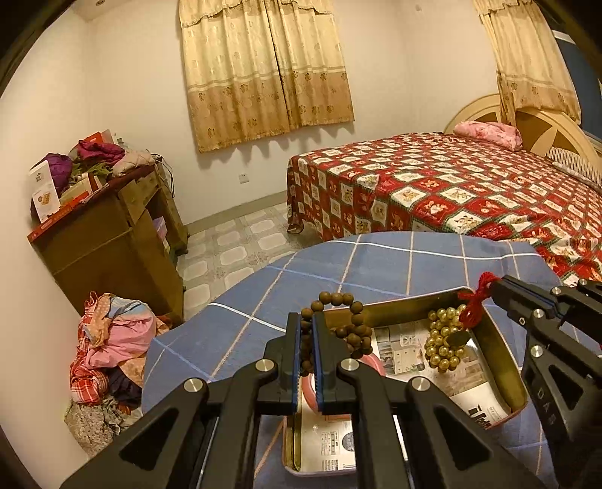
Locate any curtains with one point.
263,68
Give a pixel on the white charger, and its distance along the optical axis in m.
no white charger in this image
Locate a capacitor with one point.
not in this picture
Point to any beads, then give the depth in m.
350,331, 0.13 metres
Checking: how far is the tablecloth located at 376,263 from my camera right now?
0.33 metres
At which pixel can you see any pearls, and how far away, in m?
444,339, 0.19 metres
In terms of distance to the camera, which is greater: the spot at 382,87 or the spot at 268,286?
the spot at 382,87
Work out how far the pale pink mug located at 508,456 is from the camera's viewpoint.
not in view
